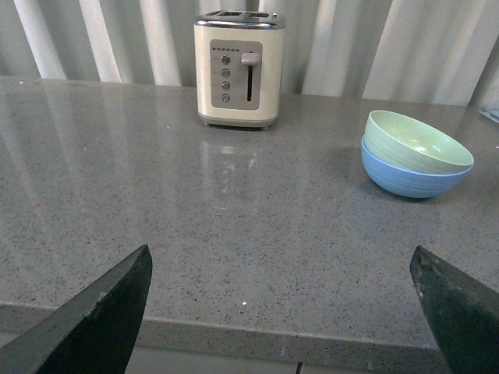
(1) What direction, left or right, puts the gripper in line with the green bowl at <408, 153>?
Solution: right
(2) Side of the blue bowl at <408, 183> with respect to the end effector: left or right?
Solution: right
(3) how much further forward from the fingertips to the blue bowl at <408, 183>
Answer in mm. Just the number.
Solution: 244
(4) How far forward of the tool tip is the green bowl at <408, 153>, along the tool axis in mm? Just the number.
Solution: 246
